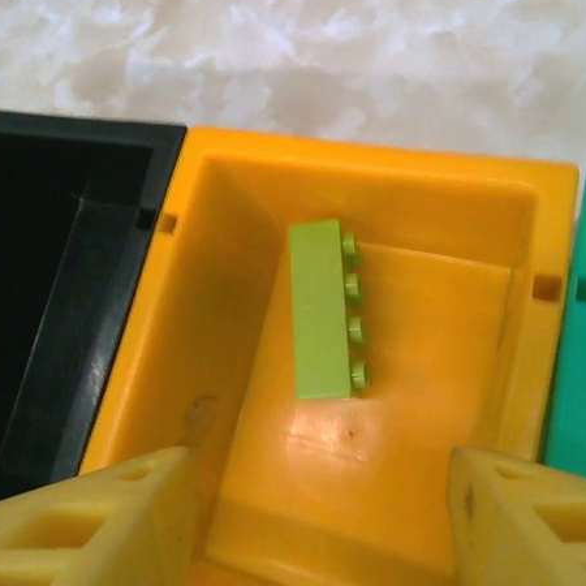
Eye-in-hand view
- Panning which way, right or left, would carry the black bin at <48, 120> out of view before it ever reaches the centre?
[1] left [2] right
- [2]
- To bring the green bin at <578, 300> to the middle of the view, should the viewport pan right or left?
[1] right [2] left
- [1]
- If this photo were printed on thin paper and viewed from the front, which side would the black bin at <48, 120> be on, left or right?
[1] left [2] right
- [1]
